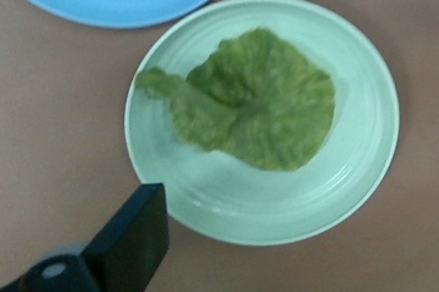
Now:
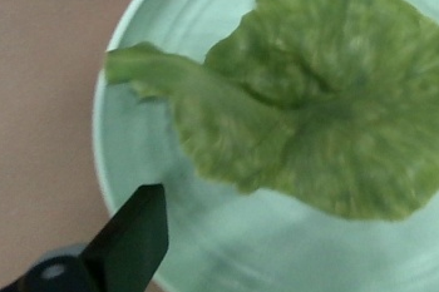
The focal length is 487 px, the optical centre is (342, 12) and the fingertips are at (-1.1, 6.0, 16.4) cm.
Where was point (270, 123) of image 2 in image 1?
[222, 114]
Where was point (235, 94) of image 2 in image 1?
[204, 98]
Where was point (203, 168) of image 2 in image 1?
[184, 136]
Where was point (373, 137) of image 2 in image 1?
[280, 124]
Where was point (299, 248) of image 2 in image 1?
[235, 185]
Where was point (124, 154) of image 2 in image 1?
[139, 126]
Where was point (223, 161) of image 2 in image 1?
[195, 133]
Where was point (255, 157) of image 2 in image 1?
[213, 131]
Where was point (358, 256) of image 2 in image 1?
[268, 191]
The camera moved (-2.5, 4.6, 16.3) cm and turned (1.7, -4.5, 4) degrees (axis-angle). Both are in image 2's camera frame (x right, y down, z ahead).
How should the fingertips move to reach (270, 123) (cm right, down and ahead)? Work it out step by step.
Match in image 1: (222, 114)
Lens distortion: small, but the parallax is too slight for a reliable depth
Depth by eye ≈ 18.5 cm
Right of the camera = (x − centre x) × depth ÷ focal length = (270 − 342) × 18.5 ÷ 487 = -2.7 cm
Down from the camera = (y − centre y) × depth ÷ focal length = (123 − 12) × 18.5 ÷ 487 = 4.2 cm
Offset = (right, down, depth) − fingertips = (-2.7, 4.2, 18.5) − (-1.1, 6.0, 16.4) = (-1.6, -1.8, 2.1) cm
Between the fingers? no
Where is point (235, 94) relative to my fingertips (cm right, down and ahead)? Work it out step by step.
Match in image 1: (204, 98)
Lens distortion: small, but the parallax is too slight for a reliable depth
Depth by eye ≈ 18.0 cm
Right of the camera = (x − centre x) × depth ÷ focal length = (235 − 342) × 18.0 ÷ 487 = -4.0 cm
Down from the camera = (y − centre y) × depth ÷ focal length = (94 − 12) × 18.0 ÷ 487 = 3.0 cm
Offset = (right, down, depth) − fingertips = (-4.0, 3.0, 18.0) − (-1.1, 6.0, 16.4) = (-2.9, -3.0, 1.6) cm
Between the fingers? no
